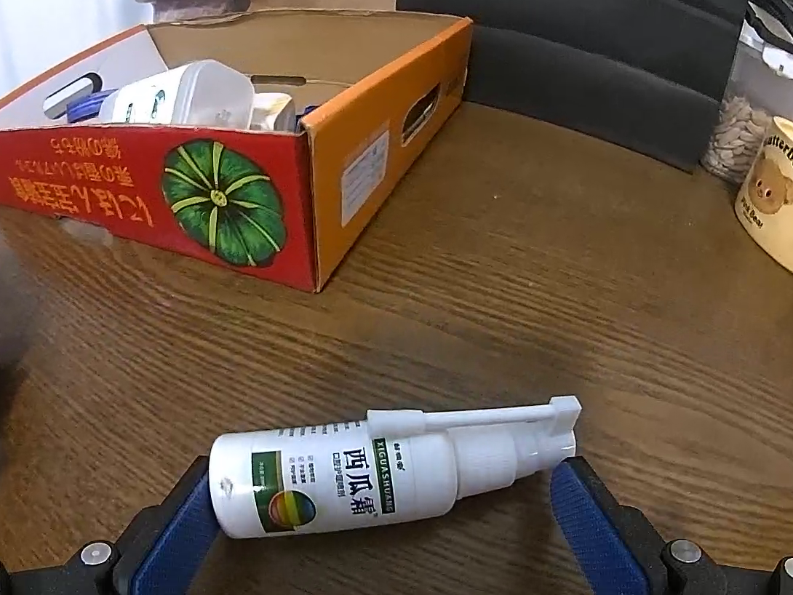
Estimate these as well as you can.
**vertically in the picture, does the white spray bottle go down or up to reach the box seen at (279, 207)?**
Up.

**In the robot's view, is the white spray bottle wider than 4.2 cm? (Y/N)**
N.

